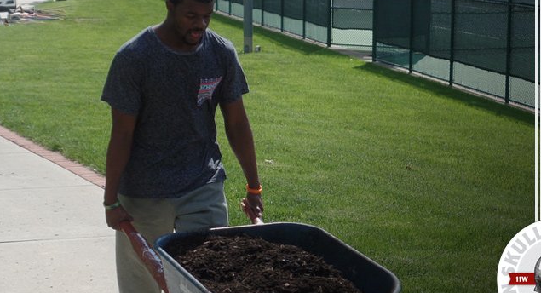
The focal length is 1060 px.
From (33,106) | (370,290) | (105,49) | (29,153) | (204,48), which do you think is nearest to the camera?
(370,290)

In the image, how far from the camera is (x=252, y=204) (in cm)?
492

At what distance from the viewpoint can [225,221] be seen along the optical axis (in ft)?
16.0

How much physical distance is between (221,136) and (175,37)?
7456 millimetres

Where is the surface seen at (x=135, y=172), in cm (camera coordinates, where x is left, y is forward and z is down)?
(62, 482, 12)

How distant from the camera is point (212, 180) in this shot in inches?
191

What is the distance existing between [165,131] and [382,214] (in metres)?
4.29

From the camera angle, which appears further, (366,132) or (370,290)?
(366,132)

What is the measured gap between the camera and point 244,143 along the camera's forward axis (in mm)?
4961

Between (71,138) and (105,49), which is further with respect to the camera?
(105,49)

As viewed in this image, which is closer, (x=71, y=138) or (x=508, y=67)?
(x=71, y=138)

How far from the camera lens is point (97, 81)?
17.5 metres

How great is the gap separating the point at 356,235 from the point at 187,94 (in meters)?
3.59

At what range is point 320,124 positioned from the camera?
13.2 metres

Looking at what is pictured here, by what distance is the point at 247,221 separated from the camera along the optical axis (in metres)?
8.38

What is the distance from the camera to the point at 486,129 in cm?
1307

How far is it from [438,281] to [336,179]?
326 cm

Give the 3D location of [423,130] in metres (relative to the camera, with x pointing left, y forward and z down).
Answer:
(-1.85, 12.86, -0.19)

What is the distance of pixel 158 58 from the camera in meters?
4.59

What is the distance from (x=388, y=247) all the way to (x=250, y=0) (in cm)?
1489

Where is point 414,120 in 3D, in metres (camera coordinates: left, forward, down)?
(-1.85, 13.63, -0.33)

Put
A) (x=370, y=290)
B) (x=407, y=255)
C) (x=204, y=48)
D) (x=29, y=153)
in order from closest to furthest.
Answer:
(x=370, y=290), (x=204, y=48), (x=407, y=255), (x=29, y=153)

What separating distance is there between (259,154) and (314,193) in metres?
1.90
